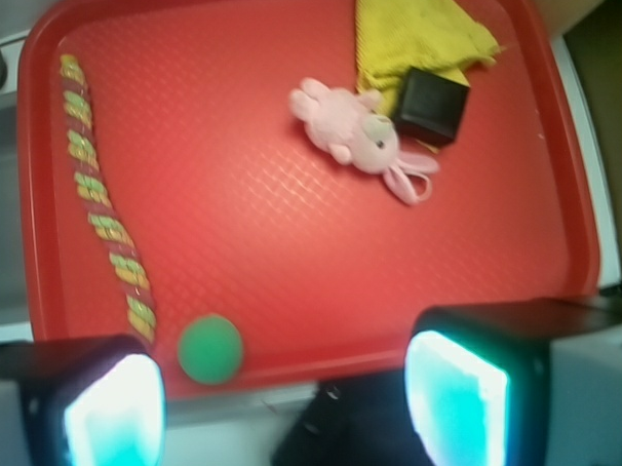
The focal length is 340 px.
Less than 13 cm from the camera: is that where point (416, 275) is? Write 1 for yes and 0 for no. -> 0
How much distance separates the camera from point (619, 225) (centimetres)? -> 28.3 cm
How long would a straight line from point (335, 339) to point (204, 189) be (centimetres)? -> 13.9 cm
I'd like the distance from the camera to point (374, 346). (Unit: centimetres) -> 23.2 cm
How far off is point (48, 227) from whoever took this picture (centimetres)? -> 21.7 cm
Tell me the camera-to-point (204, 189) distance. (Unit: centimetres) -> 23.5 cm
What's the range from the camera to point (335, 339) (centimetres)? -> 23.4 cm
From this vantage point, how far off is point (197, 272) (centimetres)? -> 23.0 cm
